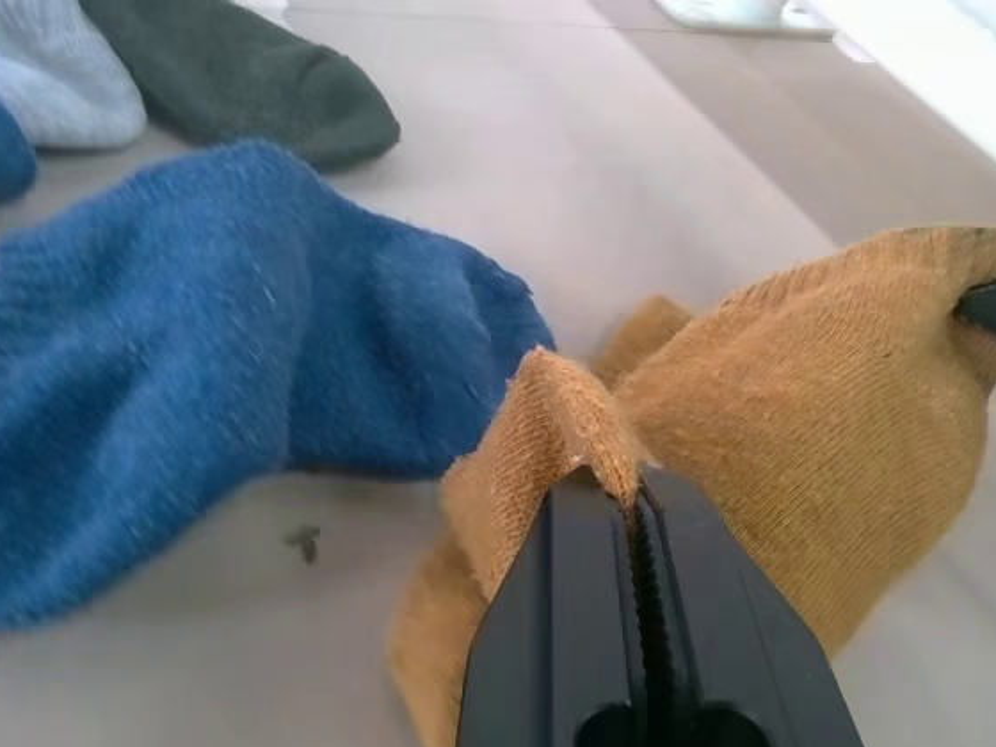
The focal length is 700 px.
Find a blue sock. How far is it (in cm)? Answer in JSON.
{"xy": [8, 168], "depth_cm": 15.9}
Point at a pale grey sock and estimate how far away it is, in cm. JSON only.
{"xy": [47, 63], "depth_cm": 18.8}
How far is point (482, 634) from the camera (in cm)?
6.5
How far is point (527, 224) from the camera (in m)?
0.248
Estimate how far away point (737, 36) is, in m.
0.466
